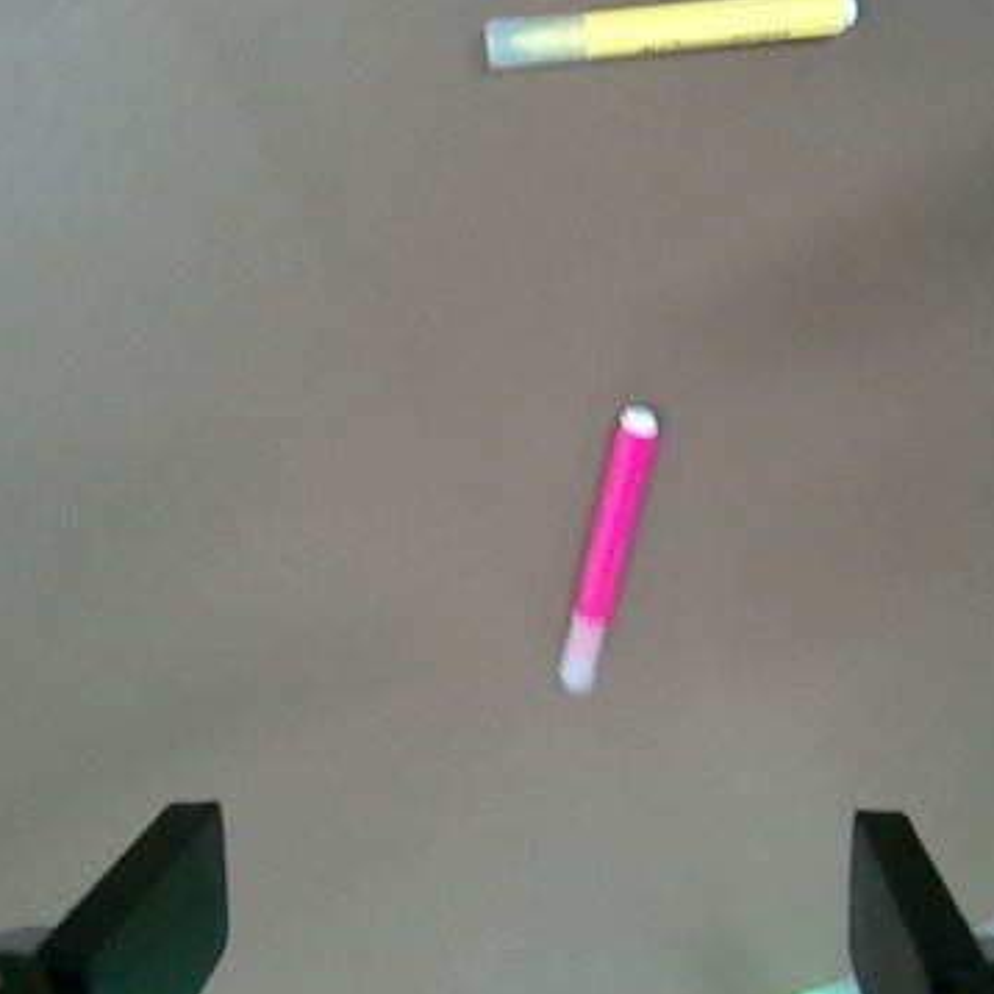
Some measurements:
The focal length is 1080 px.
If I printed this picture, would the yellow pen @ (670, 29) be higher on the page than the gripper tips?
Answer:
yes
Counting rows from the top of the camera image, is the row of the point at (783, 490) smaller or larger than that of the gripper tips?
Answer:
smaller
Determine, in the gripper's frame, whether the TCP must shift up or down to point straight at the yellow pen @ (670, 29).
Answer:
up
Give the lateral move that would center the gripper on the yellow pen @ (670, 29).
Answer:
right 3.1 centimetres
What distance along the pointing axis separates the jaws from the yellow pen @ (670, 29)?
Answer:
24.2 centimetres
